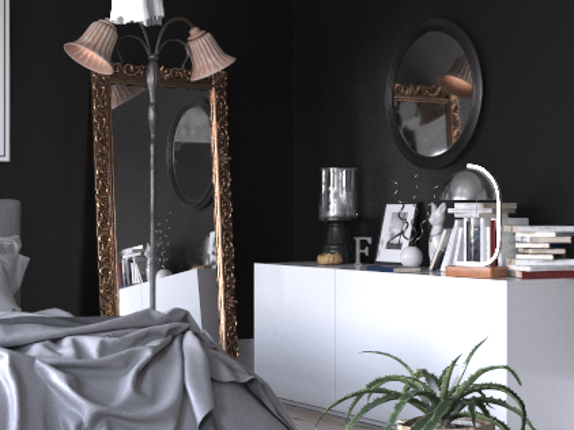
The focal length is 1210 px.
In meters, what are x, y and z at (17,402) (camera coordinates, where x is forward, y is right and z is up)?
(4.71, -1.03, -0.72)

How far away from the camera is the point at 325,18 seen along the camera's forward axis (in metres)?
8.37

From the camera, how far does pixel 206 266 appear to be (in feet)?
26.8

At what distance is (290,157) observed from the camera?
869 centimetres

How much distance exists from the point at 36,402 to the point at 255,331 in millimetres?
3208

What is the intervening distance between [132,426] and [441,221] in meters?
2.60

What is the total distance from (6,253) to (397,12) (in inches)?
112

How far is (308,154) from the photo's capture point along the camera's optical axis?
28.1 ft

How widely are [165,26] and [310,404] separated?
2.47m

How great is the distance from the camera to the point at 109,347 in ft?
16.9

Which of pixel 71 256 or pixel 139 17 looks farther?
pixel 71 256

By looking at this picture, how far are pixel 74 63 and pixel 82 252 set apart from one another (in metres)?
1.21

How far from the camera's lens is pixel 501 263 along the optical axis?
251 inches

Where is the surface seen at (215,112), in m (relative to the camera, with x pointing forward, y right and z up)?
(8.28, -0.48, 0.70)

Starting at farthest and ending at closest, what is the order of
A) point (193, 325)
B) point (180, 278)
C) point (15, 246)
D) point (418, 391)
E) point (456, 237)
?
point (180, 278)
point (15, 246)
point (456, 237)
point (193, 325)
point (418, 391)

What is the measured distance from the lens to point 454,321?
6227 millimetres

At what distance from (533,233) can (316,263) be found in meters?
2.07

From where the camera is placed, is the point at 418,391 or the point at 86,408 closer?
the point at 418,391

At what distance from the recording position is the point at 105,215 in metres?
7.79

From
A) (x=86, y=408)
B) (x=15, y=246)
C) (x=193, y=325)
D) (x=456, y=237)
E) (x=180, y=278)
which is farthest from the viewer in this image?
(x=180, y=278)

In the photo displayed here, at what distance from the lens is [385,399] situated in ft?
8.57

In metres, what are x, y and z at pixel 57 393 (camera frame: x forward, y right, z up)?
(4.85, -0.91, -0.71)
